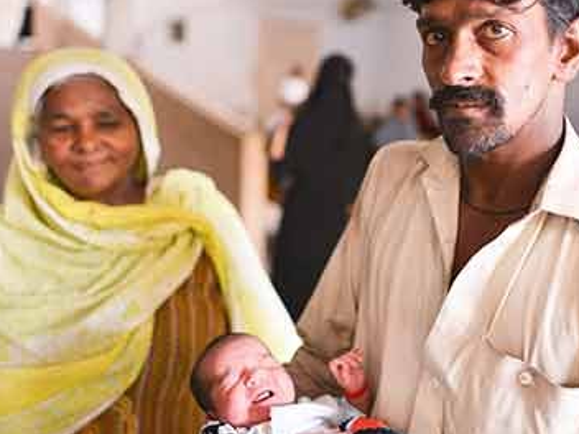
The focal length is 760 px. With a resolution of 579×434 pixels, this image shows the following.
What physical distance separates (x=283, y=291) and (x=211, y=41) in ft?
19.7

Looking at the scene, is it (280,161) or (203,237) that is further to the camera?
(280,161)

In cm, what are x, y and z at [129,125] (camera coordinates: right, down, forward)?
(-38, -22, 184)

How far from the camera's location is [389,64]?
9985 mm

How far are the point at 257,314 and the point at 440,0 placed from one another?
94 centimetres

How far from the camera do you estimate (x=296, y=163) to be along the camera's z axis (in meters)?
4.02

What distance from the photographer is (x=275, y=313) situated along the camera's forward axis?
1.78 meters

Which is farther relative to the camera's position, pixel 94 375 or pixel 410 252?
pixel 94 375

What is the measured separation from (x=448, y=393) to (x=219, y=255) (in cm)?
82

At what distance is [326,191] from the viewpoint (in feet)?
13.1

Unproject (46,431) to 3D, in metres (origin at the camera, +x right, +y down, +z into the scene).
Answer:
(-0.51, 0.45, 1.69)

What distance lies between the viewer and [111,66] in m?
1.83

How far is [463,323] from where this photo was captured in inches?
41.3

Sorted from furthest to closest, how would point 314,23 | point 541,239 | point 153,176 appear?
point 314,23 > point 153,176 > point 541,239

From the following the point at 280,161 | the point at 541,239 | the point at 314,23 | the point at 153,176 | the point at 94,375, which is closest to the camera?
the point at 541,239

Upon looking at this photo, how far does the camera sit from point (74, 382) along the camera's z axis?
1706 mm

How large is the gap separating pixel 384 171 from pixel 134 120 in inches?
30.7

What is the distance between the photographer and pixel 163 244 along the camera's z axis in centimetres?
180

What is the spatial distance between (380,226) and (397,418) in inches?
12.0

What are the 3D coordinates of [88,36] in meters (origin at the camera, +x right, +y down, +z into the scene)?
(-1.82, -1.64, 7.08)

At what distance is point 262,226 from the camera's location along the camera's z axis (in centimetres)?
515

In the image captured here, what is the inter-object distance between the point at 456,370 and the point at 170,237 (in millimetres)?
922

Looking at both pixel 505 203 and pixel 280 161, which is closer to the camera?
pixel 505 203
